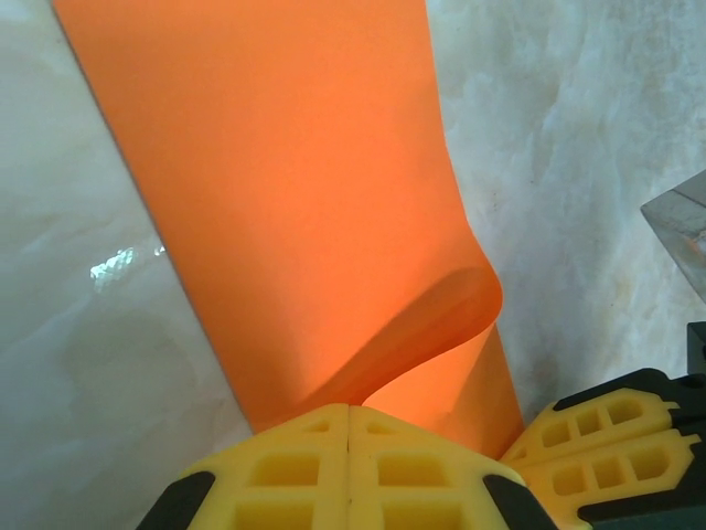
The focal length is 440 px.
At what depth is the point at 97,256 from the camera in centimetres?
8.1

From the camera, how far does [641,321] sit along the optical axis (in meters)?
0.251

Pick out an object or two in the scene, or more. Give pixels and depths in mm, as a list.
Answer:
- sheet (298, 188): 108 mm

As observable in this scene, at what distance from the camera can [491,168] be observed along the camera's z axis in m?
0.159

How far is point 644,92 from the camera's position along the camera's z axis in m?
0.257

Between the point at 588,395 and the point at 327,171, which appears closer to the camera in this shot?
the point at 327,171

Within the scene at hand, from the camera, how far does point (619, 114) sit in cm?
23.3

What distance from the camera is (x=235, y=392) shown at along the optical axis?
0.321 feet

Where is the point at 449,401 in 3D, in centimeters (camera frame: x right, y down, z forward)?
(3.4, 4.4, 14.3)

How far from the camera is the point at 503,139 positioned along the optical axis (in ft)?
0.538

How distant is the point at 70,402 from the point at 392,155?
100 mm

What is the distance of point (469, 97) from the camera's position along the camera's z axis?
0.151 meters

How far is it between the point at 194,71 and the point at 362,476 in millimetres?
86

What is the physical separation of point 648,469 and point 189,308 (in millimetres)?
127

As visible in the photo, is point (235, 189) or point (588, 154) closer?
point (235, 189)

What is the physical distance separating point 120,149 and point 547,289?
16.6 centimetres

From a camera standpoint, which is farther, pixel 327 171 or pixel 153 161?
pixel 327 171

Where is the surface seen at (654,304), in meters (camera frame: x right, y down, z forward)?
(0.191, 0.022, 0.265)
